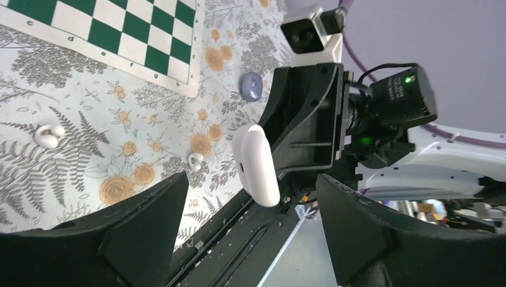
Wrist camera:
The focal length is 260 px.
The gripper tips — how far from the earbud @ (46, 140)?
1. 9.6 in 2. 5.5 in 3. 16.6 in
1
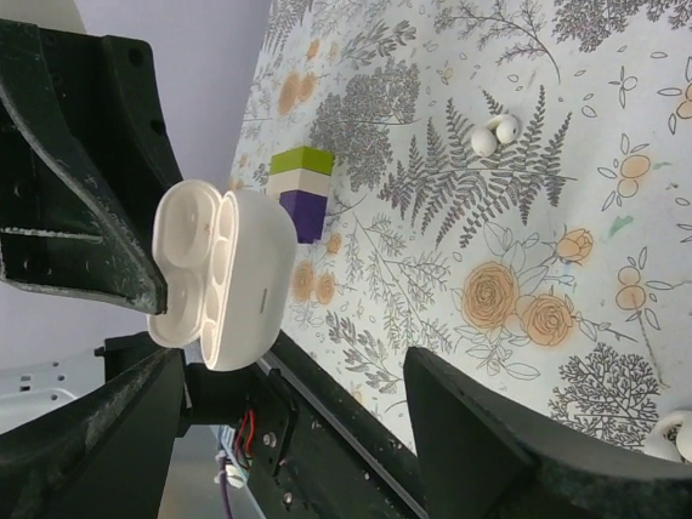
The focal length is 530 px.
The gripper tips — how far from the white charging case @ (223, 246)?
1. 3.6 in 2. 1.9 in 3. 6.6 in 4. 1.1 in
2
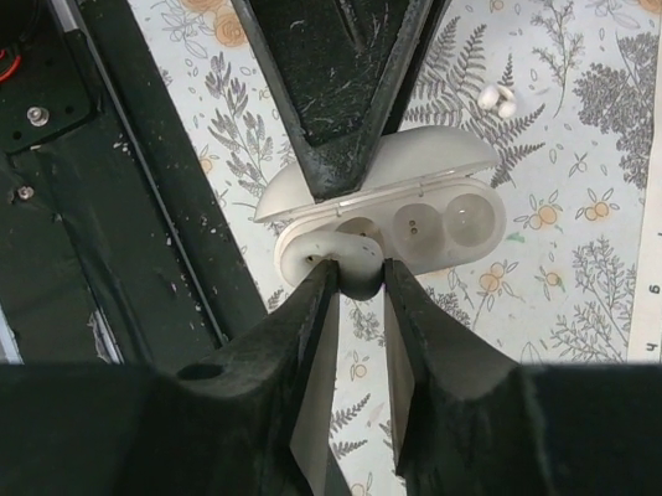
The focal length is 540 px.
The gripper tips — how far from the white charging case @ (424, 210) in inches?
1.0 in
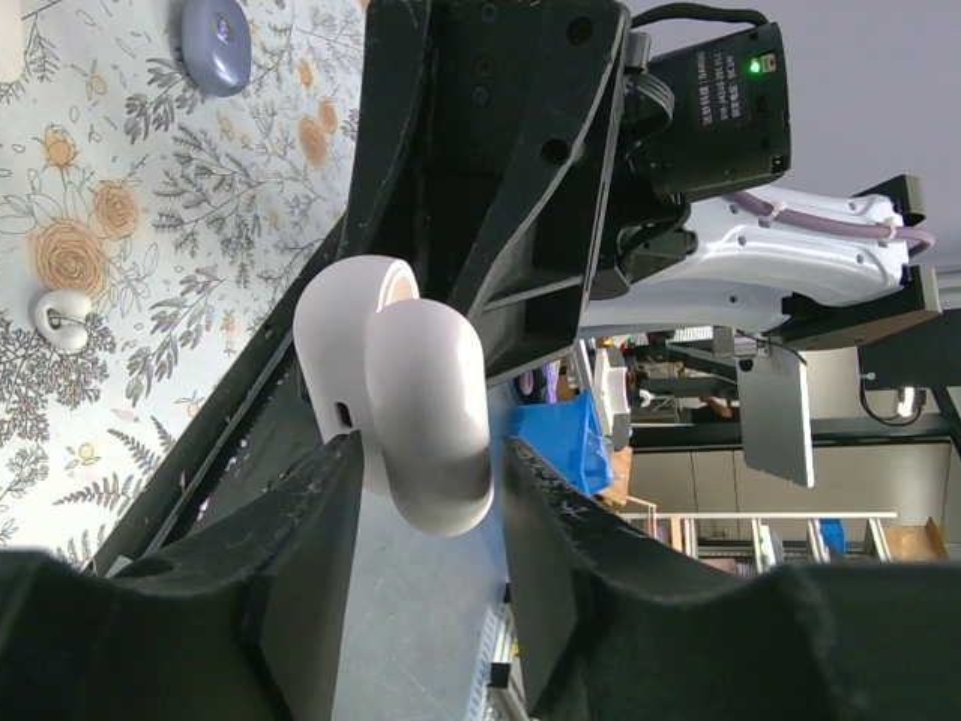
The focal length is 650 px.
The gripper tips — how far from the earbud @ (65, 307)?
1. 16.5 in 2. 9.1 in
2
